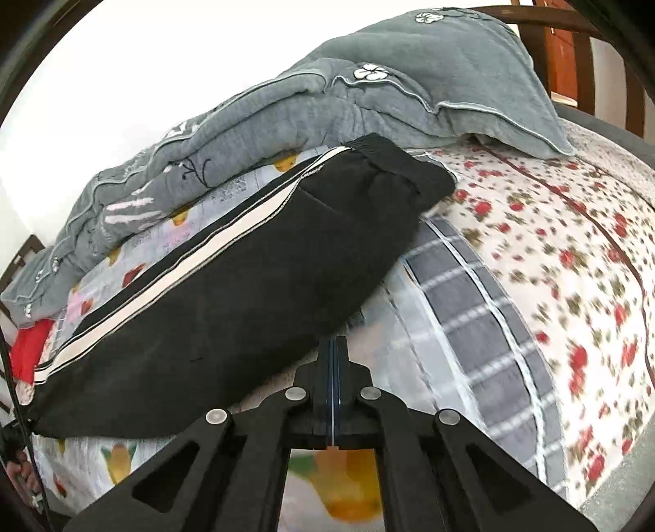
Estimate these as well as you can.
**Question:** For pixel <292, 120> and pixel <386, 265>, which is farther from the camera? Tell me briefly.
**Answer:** Farther: pixel <292, 120>

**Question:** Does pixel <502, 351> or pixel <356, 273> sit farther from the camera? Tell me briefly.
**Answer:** I'd go with pixel <356, 273>.

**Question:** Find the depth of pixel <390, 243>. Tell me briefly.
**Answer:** The camera is 0.19 metres from pixel <390, 243>.

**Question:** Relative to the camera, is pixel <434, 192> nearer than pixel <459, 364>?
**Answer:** No.

